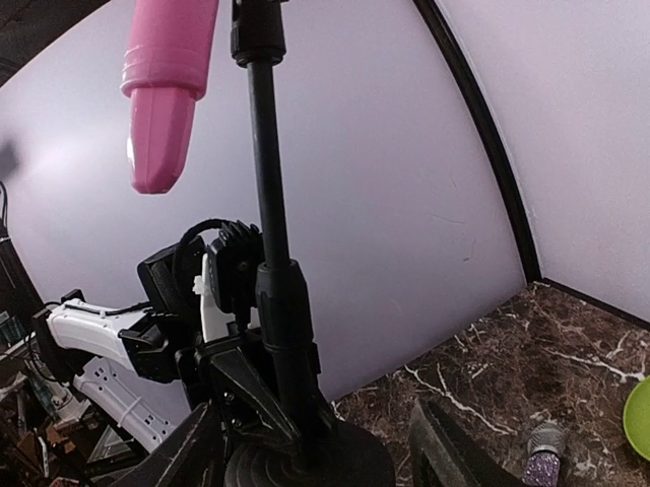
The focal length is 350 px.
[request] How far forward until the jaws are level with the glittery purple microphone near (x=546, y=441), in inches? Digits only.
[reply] 4.2
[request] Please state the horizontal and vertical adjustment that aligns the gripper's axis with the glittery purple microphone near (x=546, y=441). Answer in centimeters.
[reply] right by 26.5; down by 24.4
